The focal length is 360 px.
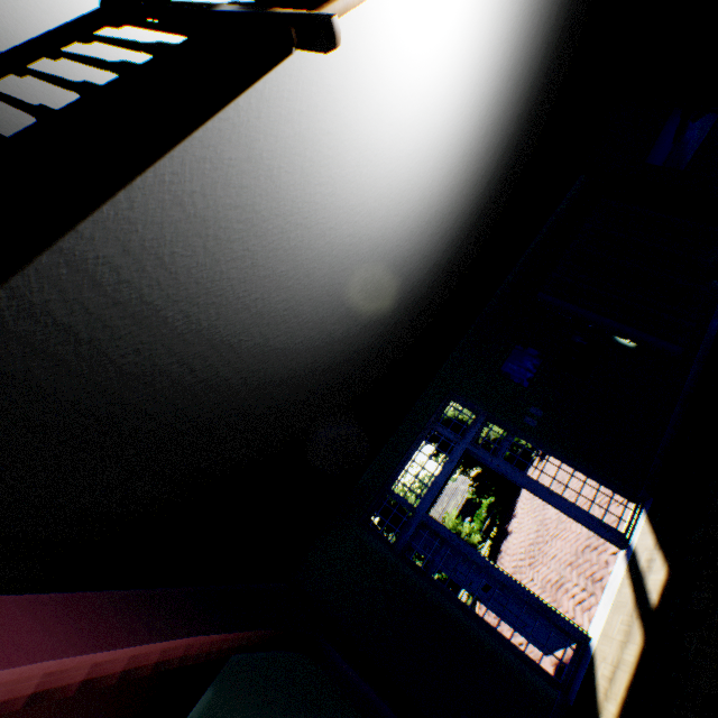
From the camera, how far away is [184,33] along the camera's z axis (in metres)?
1.60

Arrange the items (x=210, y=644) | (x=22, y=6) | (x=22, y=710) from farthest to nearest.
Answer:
1. (x=22, y=6)
2. (x=210, y=644)
3. (x=22, y=710)

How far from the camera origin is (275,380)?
2.40 m

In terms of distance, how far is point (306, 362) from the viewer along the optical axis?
8.55 feet

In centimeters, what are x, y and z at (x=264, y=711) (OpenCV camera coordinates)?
(-109, 404, 411)

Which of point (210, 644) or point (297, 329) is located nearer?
point (297, 329)

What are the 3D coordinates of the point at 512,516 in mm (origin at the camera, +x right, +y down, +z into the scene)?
(5792, 5962, 13578)

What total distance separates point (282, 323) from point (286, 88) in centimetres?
115

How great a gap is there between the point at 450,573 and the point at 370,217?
5408 mm

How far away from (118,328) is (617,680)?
4886mm

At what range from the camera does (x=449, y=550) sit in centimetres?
515

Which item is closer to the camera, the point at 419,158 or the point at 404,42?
the point at 404,42

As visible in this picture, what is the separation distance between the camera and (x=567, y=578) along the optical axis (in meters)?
5.99

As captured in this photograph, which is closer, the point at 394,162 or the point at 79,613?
the point at 79,613

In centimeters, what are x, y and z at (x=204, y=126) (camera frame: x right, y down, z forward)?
(-56, -84, 130)

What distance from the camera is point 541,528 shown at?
905 centimetres

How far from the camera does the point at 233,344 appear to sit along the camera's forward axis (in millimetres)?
1937

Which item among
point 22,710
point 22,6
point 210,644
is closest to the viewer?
point 22,710

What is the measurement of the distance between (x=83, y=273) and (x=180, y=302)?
38 cm

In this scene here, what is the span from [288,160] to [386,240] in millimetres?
1154

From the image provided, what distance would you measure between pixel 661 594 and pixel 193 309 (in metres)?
4.70

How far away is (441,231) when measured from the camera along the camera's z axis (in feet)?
11.2

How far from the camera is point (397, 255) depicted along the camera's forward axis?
293cm
